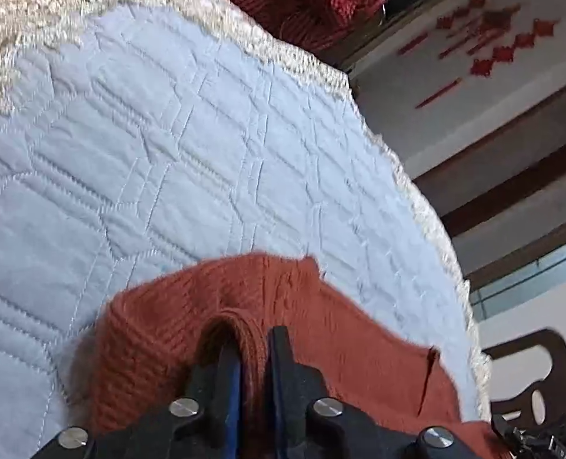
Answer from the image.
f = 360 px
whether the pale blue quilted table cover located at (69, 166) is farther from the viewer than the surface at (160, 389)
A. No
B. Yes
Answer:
B
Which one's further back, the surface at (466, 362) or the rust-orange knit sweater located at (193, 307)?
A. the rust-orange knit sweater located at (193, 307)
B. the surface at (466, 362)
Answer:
B
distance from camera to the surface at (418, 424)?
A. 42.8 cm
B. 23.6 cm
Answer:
B
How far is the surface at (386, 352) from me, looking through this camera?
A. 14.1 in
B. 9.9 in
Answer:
B
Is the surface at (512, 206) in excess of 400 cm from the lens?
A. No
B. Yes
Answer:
A
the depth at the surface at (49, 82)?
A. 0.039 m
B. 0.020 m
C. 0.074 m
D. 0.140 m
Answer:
D
